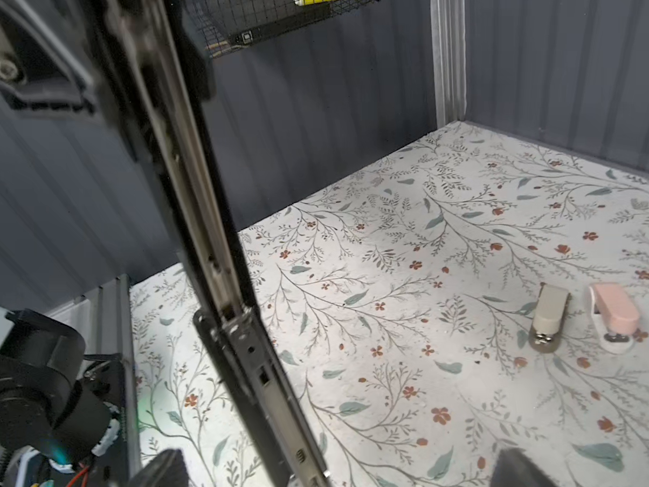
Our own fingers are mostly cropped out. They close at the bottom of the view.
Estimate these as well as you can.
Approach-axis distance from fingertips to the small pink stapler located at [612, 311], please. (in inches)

Moving straight along its axis, the tool tip reaches the level of the small pink stapler located at [612, 311] after 8.1 inches.

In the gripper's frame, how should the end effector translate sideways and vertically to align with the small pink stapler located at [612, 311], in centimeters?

The sideways and vertical offset from the gripper's axis to the small pink stapler located at [612, 311] is 24.5 centimeters right and 9.5 centimeters down.

